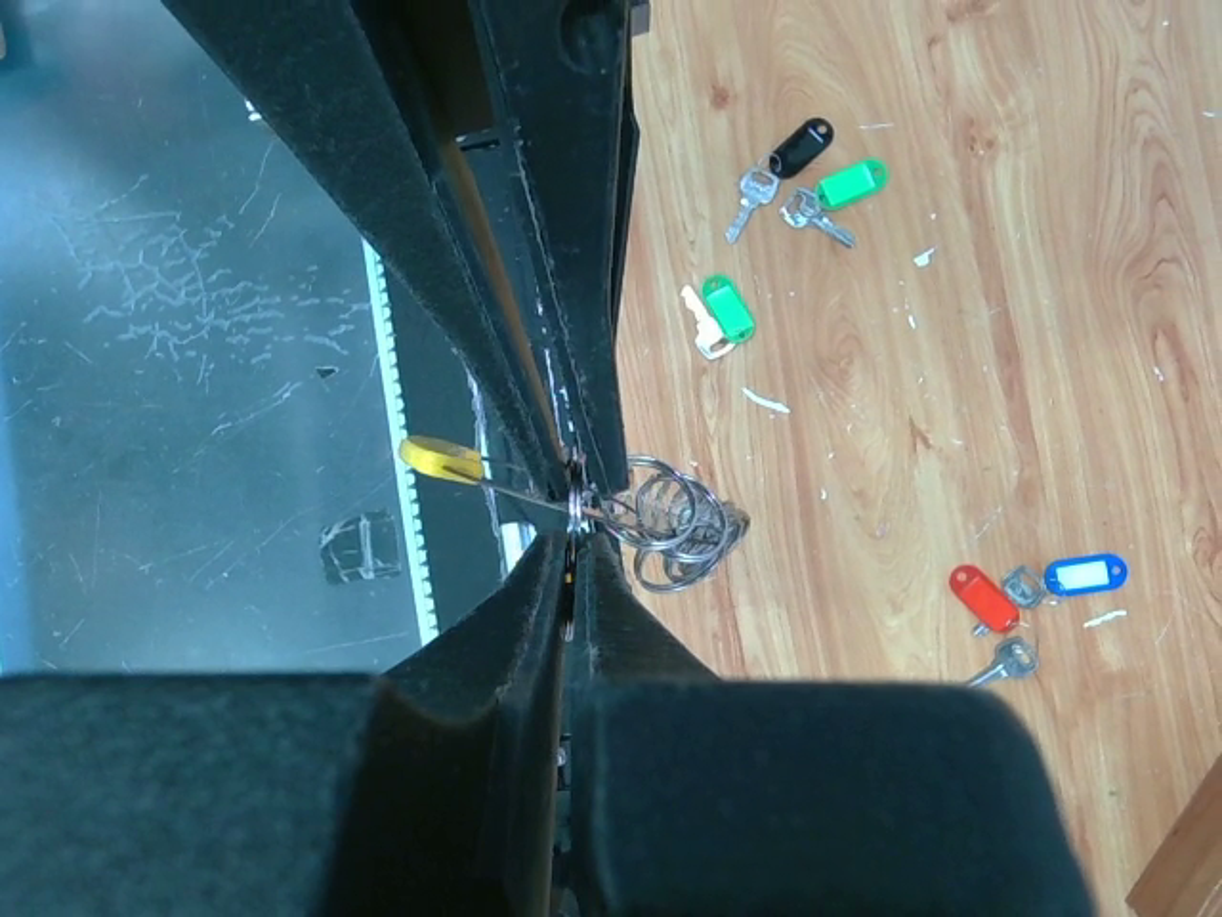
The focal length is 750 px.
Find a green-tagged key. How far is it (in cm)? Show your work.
Position in the image: (863, 180)
Opposite edges: (820, 198), (886, 169)
Apparent span = √((886 − 820)² + (198 − 169)²) = 72 px
Actual span ≈ 4.8 cm
Distance = focal length × actual span ÷ apparent span = 750 × 4.8 ÷ 72 = 50.0 cm
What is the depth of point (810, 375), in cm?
48.8
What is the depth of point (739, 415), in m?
0.493
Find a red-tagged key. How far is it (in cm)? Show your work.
Position in the image: (974, 587)
Opposite edges: (955, 570), (1013, 628)
Apparent span = √((1013 − 955)² + (628 − 570)²) = 82 px
Actual span ≈ 4.9 cm
Distance = focal length × actual span ÷ apparent span = 750 × 4.9 ÷ 82 = 44.8 cm
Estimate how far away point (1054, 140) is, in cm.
47.2
